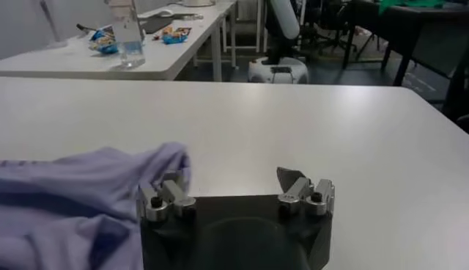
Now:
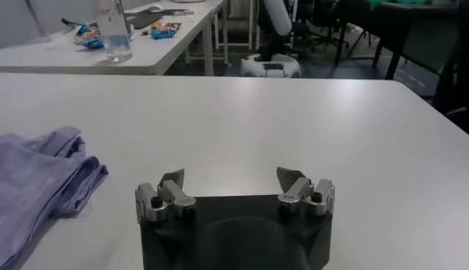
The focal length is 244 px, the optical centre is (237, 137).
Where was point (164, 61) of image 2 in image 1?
[175, 66]
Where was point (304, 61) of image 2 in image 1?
[312, 63]
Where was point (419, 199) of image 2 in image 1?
[427, 206]
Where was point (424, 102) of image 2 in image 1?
[432, 107]
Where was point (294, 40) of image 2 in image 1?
[302, 43]
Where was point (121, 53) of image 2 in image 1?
[134, 58]
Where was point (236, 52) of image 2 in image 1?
[243, 55]
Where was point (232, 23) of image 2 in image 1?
[240, 26]
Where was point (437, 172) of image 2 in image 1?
[445, 180]
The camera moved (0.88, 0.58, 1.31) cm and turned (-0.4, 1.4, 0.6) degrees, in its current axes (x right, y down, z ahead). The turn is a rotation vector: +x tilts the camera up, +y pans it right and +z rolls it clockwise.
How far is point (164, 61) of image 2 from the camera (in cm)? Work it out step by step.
In image 1: (175, 66)
Lens distortion: small
Without the rotation = (175, 66) rotated by (0.4, -1.4, -0.6) degrees = (168, 64)
Parallax in x = 168 - 164 = 4 px, too small to triangulate
Depth by eye: about 72.5 cm
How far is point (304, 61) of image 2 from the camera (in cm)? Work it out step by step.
In image 1: (312, 63)
Lens distortion: small
Without the rotation = (312, 63) rotated by (0.4, -1.4, -0.6) degrees = (305, 61)
Parallax in x = 305 - 304 = 1 px, too small to triangulate
Depth by eye: about 308.0 cm
